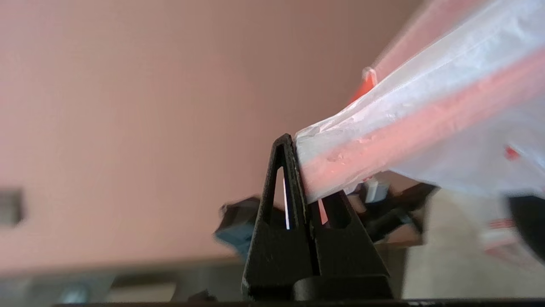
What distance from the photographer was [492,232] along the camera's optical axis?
761mm

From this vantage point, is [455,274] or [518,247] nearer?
[518,247]

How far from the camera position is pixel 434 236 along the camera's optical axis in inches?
37.73

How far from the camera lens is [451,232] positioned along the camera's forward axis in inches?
34.97

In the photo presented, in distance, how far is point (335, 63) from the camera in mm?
840

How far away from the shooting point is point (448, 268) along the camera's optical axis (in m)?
0.90

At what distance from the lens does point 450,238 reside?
2.924 feet

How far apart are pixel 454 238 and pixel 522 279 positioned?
202mm

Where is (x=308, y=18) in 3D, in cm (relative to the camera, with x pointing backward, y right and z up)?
(-79.8, 10.1, 40.0)

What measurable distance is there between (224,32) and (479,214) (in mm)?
917

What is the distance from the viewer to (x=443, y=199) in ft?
3.04

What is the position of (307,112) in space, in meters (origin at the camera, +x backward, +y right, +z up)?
(-0.852, 0.104, 0.129)

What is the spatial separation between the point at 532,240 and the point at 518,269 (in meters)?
0.33

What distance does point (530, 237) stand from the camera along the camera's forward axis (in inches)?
18.59

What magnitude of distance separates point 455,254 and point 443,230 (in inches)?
3.25

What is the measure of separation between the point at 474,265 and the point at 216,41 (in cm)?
100.6

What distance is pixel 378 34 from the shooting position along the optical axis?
0.85 m

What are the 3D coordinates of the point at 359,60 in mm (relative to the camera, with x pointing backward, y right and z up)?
(-855, 271, 294)

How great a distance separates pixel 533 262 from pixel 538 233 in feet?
0.96
